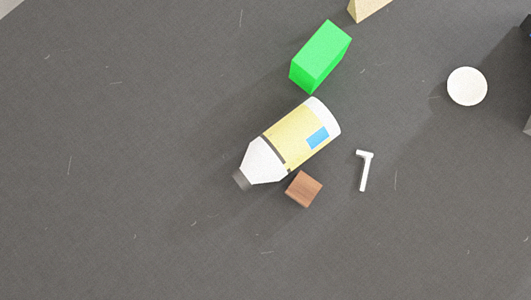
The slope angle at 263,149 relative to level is 22°.
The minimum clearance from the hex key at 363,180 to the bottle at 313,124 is 3.4cm.
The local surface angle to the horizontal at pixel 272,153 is 1°.
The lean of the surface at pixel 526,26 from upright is 0°.
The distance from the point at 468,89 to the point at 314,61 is 22.3cm.
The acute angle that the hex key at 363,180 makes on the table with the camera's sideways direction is 77°.
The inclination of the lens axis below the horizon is 82°.
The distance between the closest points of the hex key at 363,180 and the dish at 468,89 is 12.5cm.
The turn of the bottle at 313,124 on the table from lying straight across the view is 38°.
